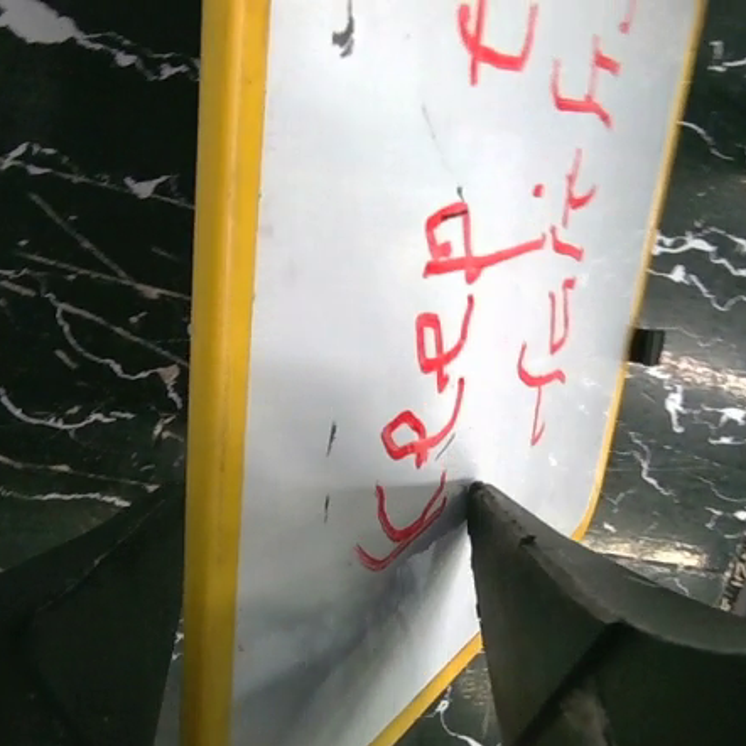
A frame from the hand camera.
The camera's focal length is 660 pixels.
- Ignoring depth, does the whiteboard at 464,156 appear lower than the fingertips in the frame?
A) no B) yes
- A
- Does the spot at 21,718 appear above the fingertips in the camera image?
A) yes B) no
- B
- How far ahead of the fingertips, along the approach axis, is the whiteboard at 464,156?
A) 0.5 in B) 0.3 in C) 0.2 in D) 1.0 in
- D
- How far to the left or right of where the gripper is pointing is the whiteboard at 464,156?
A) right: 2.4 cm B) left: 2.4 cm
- A
